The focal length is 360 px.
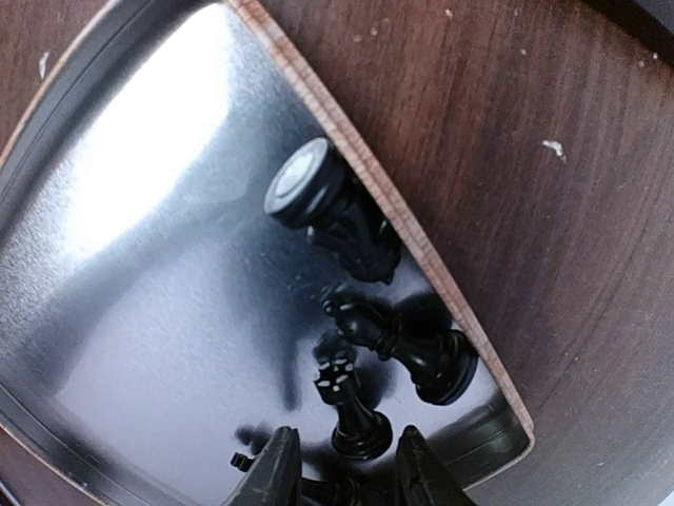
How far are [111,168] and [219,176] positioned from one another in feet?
0.089

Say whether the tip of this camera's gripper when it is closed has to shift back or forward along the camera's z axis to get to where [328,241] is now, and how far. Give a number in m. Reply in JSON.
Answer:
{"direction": "back", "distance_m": 0.025}

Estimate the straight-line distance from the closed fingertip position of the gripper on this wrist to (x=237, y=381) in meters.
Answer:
0.036

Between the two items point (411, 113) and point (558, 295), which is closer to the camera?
point (411, 113)

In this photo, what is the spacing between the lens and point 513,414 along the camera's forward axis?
0.105 metres

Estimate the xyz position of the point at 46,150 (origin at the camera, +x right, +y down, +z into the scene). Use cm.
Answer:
(-7.0, -2.4, 6.2)

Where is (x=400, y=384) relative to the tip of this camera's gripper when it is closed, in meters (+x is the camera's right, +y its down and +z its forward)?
(0.015, -0.016, 0.006)

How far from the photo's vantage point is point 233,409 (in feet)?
0.326

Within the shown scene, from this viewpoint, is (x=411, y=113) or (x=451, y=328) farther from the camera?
(x=451, y=328)

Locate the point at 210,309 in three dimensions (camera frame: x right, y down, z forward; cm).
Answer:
(-3.3, 1.5, 8.4)

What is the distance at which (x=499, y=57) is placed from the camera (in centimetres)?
6.5

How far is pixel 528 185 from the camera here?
0.254 feet

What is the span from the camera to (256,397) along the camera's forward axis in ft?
0.320

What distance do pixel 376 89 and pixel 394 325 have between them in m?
0.052

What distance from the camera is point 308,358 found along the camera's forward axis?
0.092 m

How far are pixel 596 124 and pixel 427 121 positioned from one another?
0.156 feet

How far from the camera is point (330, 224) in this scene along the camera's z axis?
64 millimetres

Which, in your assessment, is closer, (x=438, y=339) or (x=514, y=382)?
(x=438, y=339)

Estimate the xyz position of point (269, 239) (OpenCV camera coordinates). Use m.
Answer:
(-0.016, -0.002, 0.078)

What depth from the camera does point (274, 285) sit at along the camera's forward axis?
82mm

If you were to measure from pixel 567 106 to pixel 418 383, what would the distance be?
0.076 meters

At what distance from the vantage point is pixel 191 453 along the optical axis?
10.9cm

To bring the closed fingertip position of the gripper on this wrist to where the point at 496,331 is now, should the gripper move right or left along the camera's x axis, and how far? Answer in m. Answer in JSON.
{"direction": "right", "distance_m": 0.042}

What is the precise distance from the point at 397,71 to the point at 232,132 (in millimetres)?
36

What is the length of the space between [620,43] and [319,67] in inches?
3.13
